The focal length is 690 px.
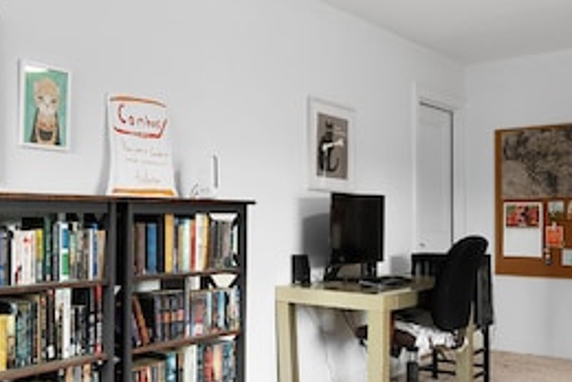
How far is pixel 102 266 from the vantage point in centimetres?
256

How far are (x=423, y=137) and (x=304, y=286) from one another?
2314mm

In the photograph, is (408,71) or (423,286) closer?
(423,286)

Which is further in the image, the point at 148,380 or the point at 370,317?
the point at 370,317

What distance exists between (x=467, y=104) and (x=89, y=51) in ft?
14.2

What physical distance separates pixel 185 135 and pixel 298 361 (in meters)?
1.54

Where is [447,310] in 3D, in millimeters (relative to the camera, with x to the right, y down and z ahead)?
(835, 648, 3951)

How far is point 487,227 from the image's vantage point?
251 inches

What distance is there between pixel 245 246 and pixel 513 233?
3.67 m

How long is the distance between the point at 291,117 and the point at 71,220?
1830mm

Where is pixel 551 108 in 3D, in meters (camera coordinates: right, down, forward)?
(2.08, -0.66, 6.18)

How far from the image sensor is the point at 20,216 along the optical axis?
8.37 ft

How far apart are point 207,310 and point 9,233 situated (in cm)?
112

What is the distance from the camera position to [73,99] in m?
2.85

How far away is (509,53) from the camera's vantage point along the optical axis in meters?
6.18

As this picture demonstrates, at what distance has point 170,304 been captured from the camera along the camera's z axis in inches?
114

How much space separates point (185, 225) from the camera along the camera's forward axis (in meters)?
2.98

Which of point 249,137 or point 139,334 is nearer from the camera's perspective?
point 139,334

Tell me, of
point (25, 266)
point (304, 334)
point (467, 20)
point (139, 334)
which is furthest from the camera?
point (467, 20)

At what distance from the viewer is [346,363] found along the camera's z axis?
461 centimetres

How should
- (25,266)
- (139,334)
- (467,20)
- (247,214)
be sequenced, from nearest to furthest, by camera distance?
(25,266) → (139,334) → (247,214) → (467,20)

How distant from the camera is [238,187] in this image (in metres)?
3.76

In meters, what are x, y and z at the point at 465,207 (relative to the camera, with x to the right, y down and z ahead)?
(1.50, 0.15, 6.43)
